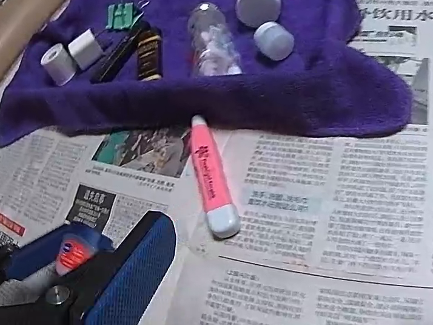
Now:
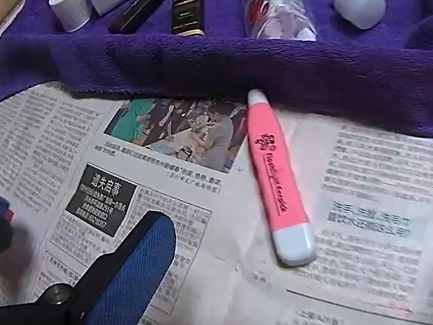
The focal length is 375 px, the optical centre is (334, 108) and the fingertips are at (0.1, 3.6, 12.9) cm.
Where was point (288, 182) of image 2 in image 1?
[217, 178]
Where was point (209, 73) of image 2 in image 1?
[162, 106]
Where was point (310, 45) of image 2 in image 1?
[226, 77]
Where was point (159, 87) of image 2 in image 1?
[129, 121]
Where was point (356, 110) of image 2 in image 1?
[269, 123]
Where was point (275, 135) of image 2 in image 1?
[208, 146]
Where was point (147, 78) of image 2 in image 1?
[119, 115]
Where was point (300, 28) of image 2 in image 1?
[229, 65]
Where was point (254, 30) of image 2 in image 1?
[194, 71]
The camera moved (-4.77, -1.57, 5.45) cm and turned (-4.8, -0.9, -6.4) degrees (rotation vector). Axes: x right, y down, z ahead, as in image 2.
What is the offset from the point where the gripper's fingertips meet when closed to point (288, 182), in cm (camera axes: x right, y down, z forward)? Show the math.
In image 1: (217, 178)
Lens distortion: too large to triangulate
Depth ≈ 15.3 cm
Right of the camera = (x - centre x) × depth / focal length = (288 - 334) × 15.3 / 375 = -1.9 cm
Down from the camera = (y - centre y) × depth / focal length = (182 - 108) × 15.3 / 375 = 3.0 cm
Offset = (right, down, depth) - fingertips = (-1.9, 3.0, 15.3) - (0.1, 3.6, 12.9) = (-2.0, -0.6, 2.4) cm
Is that point where the fingertips would close? no
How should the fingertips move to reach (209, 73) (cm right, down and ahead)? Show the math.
In image 1: (162, 106)
Lens distortion: too large to triangulate
Depth ≈ 17.9 cm
Right of the camera ≈ -6.2 cm
Down from the camera ≈ -1.8 cm
Offset = (right, down, depth) - fingertips = (-6.2, -1.8, 17.9) - (0.1, 3.6, 12.9) = (-6.3, -5.4, 5.0) cm
Is that point where the fingertips would close? no
